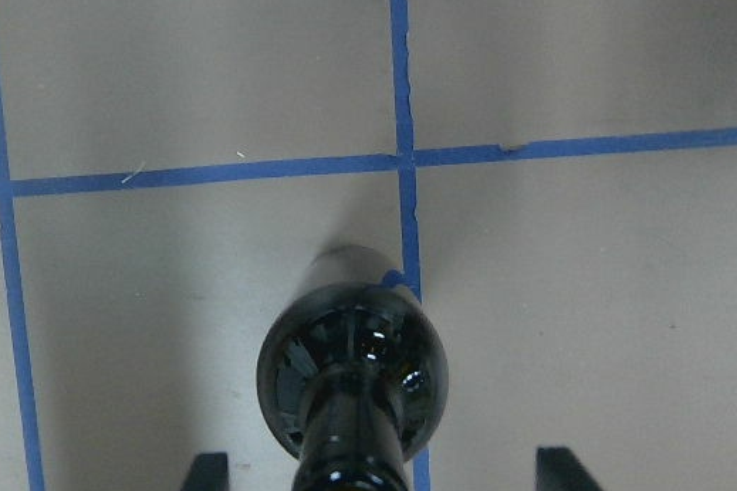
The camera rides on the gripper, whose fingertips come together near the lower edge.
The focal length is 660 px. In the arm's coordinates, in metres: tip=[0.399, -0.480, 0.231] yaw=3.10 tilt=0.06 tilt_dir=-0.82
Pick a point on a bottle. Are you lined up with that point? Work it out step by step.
Bottle: at (351, 376)
Where the gripper would land: (381, 476)
Offset right in the image ≈ -0.007 m
Offset up in the image ≈ 0.011 m
Image right, in the arm's axes = (cos(yaw), sin(yaw)) = (cos(3.10), sin(3.10)) = (-0.999, 0.042)
Image up, in the arm's axes = (-sin(yaw), cos(yaw)) = (-0.042, -0.999)
Move = offset right × image right + offset up × image up = -0.007 × (-0.999, 0.042) + 0.011 × (-0.042, -0.999) = (0.007, -0.011) m
New position = tip + move = (0.399, -0.480) + (0.007, -0.011) = (0.406, -0.491) m
Length of the move = √(0.007² + (-0.011)²) = 0.013 m
Lined up (within 0.02 m)? 0.013 < 0.02, so yes
